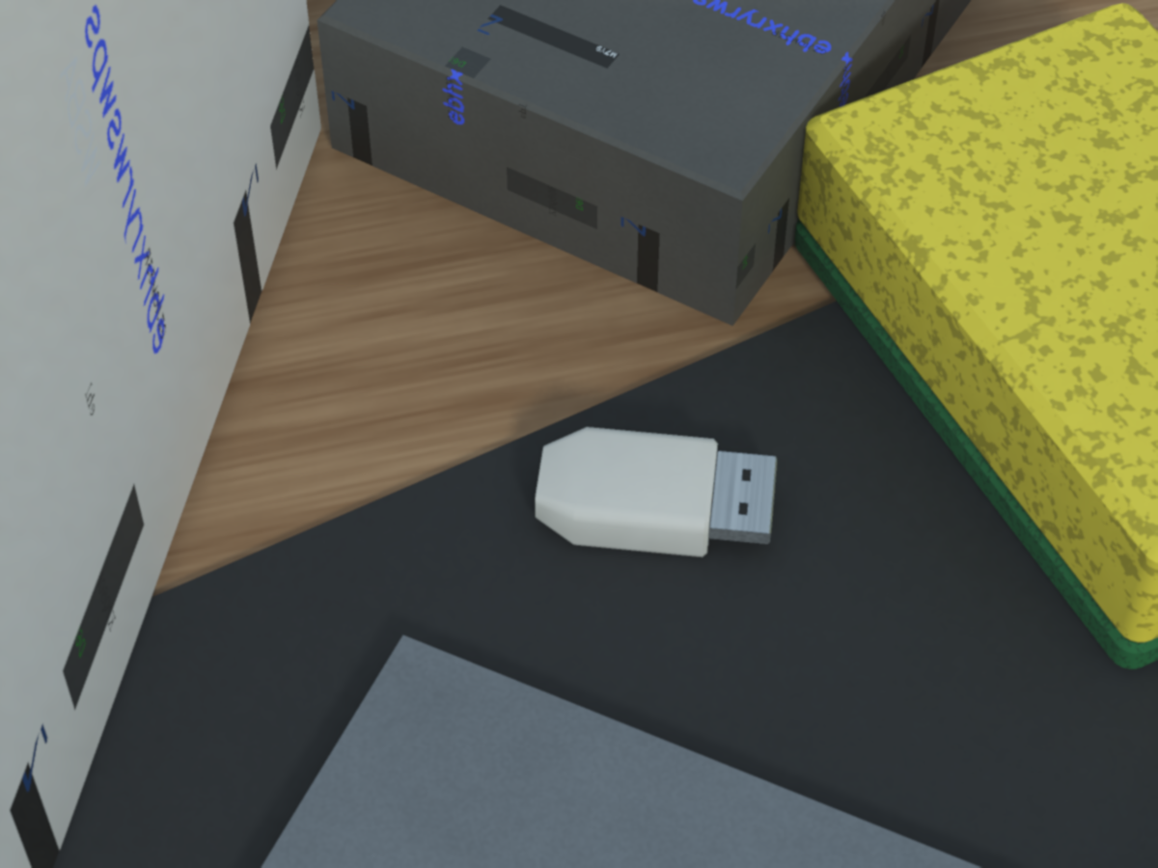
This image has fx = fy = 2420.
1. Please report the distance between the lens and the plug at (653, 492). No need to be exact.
351 millimetres.
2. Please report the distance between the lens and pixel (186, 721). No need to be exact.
337 millimetres.
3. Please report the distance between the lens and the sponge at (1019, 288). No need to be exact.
348 millimetres.
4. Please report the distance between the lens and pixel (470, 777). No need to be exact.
327 millimetres.
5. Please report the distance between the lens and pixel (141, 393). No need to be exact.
330 millimetres.
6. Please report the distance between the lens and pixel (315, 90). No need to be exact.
400 millimetres.
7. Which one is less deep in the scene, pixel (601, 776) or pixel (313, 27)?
Pixel (601, 776).
